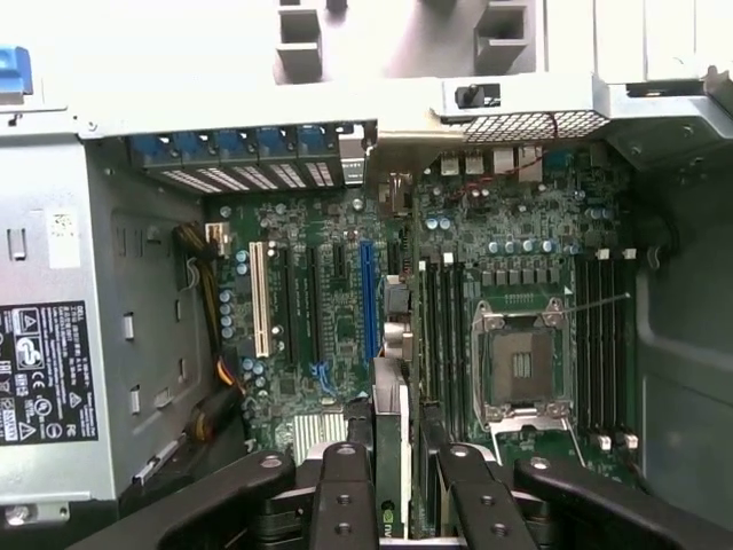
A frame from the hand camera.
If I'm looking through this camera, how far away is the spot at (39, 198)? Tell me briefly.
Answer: Roughly 200 mm.
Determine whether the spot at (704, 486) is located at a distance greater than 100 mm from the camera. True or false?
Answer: true
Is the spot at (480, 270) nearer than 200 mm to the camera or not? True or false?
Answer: false
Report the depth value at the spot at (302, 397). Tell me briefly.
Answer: Its depth is about 350 mm.
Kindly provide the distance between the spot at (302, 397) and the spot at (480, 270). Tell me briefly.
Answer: Straight line: 168 mm.
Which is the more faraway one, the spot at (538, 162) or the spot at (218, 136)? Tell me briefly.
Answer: The spot at (538, 162) is the farther one.
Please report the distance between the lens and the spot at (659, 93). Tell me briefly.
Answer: About 211 mm.
